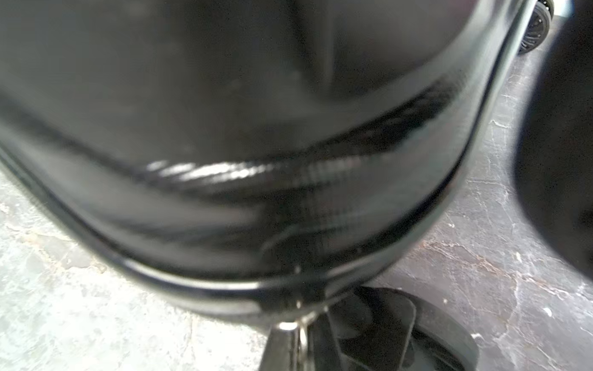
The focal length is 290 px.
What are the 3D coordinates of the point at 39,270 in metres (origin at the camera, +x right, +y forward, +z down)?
(-0.173, 0.201, 0.053)

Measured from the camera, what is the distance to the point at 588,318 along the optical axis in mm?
167

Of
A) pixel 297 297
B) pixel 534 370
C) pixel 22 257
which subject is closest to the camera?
pixel 297 297

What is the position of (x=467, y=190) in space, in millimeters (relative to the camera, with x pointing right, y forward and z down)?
(130, 216, 3)

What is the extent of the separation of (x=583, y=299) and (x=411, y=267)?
9.8 cm

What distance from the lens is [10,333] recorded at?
181mm

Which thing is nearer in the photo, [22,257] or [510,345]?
[510,345]

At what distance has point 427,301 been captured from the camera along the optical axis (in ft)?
0.58

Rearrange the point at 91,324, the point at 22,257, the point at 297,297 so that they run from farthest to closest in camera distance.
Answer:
the point at 22,257 > the point at 91,324 > the point at 297,297

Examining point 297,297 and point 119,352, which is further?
point 119,352

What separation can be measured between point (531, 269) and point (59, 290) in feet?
0.99

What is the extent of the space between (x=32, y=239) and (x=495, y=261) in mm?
321

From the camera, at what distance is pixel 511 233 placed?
0.20 metres

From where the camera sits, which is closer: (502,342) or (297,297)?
(297,297)

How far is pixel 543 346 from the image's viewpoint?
161 mm

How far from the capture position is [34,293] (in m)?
0.19

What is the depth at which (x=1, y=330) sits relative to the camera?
0.18 m

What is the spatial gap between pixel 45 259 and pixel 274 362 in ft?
0.70

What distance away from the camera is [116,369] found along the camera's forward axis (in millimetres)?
168

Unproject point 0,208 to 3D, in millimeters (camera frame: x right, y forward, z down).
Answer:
(-233, 231, 16)

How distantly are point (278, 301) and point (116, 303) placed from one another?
0.17m

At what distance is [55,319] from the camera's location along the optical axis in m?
0.18

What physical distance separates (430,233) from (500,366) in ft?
0.24
